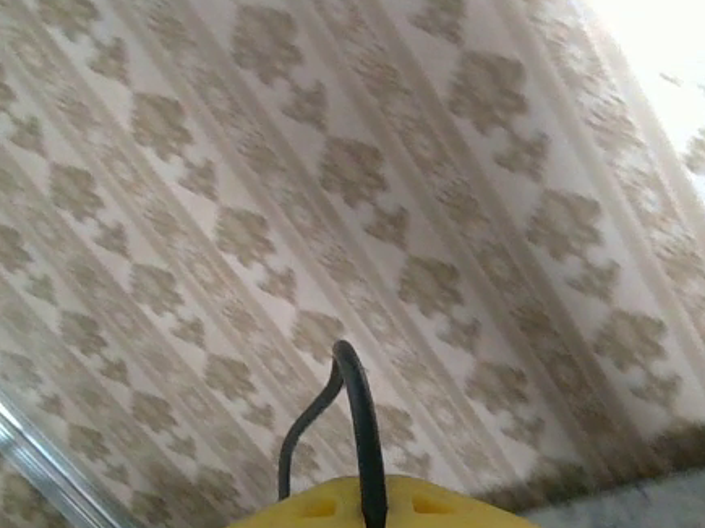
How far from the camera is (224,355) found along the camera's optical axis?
2.416ft

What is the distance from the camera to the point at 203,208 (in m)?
0.646

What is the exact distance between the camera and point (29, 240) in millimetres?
731

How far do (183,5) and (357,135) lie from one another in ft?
0.614

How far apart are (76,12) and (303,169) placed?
0.251 m

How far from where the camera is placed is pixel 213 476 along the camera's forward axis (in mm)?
846

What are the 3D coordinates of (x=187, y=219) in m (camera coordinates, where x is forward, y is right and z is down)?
(0.658, -0.171, -0.046)

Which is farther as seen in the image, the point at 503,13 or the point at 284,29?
the point at 284,29

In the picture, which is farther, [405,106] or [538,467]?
[538,467]

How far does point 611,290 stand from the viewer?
568mm

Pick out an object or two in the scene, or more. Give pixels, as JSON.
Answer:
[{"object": "separate thin black cable", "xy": [357, 417]}]

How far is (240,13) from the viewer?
54.1 cm

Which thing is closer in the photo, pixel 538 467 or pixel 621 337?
pixel 621 337

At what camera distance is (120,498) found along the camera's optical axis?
0.927 m

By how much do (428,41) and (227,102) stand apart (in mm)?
193

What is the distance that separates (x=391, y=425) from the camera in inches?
28.22

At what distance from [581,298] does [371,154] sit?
0.234m

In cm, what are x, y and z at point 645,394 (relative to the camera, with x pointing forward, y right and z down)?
(60.8, 28.6, 12.7)
